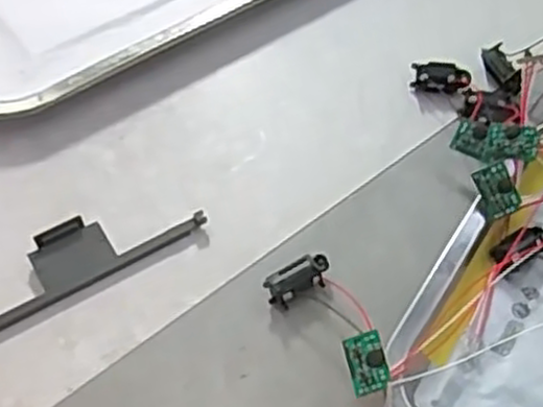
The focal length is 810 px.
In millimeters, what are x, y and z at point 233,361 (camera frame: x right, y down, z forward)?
(-19, 80, 408)

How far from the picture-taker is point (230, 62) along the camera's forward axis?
52.8 centimetres

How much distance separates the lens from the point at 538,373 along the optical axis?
391 millimetres

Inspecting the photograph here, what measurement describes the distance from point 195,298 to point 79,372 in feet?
0.22

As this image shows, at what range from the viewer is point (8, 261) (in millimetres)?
441

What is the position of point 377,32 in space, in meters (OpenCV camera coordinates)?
(0.070, -0.113, 0.537)

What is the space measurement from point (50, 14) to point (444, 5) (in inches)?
10.18

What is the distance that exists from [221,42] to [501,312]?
9.92 inches

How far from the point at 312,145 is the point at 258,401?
6.32 inches

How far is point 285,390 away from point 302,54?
22.9 cm

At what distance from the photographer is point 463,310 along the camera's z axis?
40.0cm

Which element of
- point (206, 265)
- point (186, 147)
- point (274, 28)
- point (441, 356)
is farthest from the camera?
point (274, 28)

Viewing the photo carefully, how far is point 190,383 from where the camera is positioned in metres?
0.40

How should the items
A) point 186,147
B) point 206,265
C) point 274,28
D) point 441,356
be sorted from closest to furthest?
point 441,356, point 206,265, point 186,147, point 274,28

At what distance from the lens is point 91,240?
1.455 ft

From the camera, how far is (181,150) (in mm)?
486

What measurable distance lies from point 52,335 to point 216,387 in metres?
0.09

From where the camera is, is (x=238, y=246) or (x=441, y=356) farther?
(x=238, y=246)

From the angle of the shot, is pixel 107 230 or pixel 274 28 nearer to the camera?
pixel 107 230

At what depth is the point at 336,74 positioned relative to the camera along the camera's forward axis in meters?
0.52

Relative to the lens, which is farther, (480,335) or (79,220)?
(79,220)

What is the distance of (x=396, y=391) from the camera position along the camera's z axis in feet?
1.21

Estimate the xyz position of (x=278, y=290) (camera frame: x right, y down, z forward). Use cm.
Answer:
(0.4, 4.5, 41.9)
